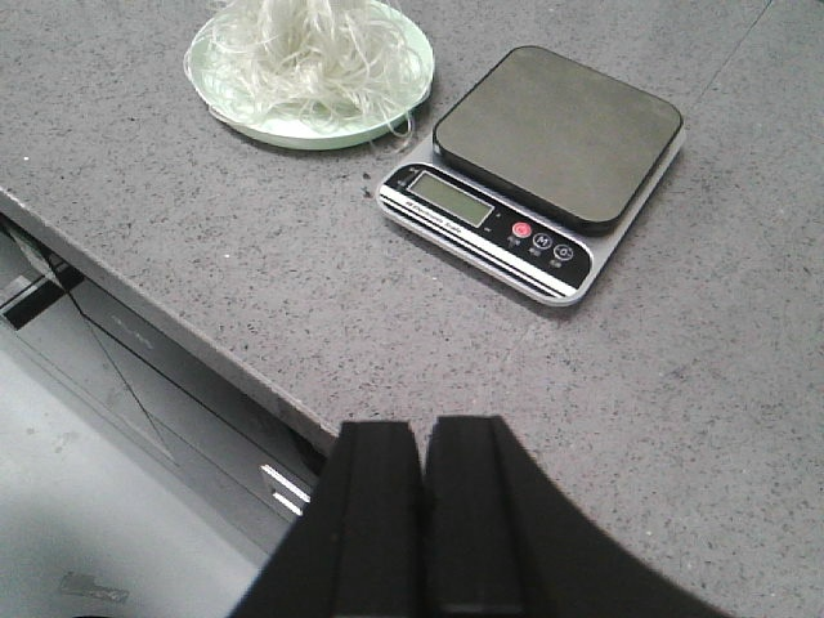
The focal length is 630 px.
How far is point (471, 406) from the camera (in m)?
0.346
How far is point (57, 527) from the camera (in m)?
1.134
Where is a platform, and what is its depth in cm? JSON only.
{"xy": [558, 133], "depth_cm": 42.7}
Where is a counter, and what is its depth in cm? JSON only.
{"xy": [721, 425], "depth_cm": 35.1}
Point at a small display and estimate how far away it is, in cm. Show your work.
Position in the image: (444, 197)
Endpoints: (415, 179), (486, 218)
Span in the image = √((486 - 415)² + (218 - 179)²) = 81 px
Physical span ≈ 5.4 cm
Depth = focal length × physical span / span in the image = 630 × 5.4 / 81 = 42.0 cm
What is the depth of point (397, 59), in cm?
45.6
